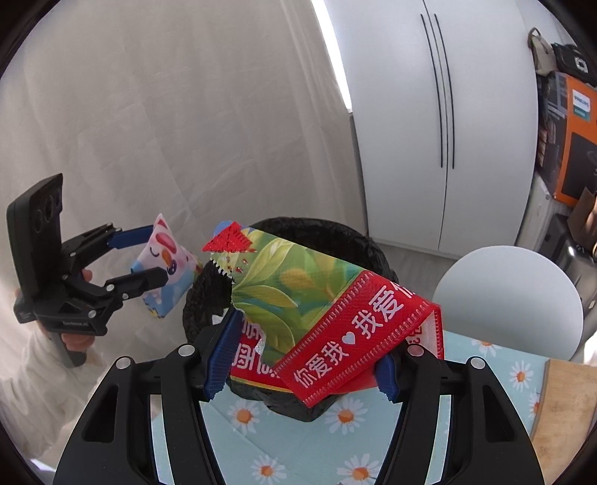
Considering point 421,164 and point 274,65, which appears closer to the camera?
point 274,65

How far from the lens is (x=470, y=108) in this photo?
662mm

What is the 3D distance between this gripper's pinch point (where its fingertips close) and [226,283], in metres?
0.227

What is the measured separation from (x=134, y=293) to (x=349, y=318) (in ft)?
0.510

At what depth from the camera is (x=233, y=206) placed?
2.033ft

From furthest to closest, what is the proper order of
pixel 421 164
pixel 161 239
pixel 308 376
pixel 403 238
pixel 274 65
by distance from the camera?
pixel 403 238 > pixel 421 164 > pixel 274 65 > pixel 161 239 > pixel 308 376

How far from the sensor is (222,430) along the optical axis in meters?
0.271

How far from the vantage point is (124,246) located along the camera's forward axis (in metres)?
0.196

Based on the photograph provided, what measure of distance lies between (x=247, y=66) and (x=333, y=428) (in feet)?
2.837

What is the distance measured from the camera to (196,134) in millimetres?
479

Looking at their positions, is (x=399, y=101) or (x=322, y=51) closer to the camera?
(x=322, y=51)

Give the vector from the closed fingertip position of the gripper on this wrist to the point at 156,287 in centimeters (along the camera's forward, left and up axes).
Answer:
(3.0, 11.5, 0.5)

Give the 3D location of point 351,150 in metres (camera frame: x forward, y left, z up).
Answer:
(1.132, -0.289, 0.525)

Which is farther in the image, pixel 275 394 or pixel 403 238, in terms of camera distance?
pixel 403 238

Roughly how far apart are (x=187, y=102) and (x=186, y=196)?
0.793ft

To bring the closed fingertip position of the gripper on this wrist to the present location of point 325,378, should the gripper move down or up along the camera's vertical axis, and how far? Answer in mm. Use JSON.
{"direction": "down", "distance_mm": 19}

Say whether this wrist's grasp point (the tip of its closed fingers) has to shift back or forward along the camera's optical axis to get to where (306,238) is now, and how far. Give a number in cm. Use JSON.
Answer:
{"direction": "forward", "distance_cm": 21.8}

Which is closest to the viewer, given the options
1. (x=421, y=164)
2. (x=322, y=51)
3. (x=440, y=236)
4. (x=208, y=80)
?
(x=208, y=80)

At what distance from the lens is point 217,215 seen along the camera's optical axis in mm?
586

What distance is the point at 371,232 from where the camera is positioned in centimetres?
152.4

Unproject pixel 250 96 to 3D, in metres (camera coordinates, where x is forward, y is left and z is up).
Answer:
(0.565, 0.141, 0.448)

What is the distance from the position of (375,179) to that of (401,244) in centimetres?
48.6

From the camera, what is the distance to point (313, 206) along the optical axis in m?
0.929

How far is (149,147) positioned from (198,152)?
131mm

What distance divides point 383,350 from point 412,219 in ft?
4.482

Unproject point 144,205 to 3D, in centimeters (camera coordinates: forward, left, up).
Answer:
(41.9, 33.8, 9.3)

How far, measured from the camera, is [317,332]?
0.089m
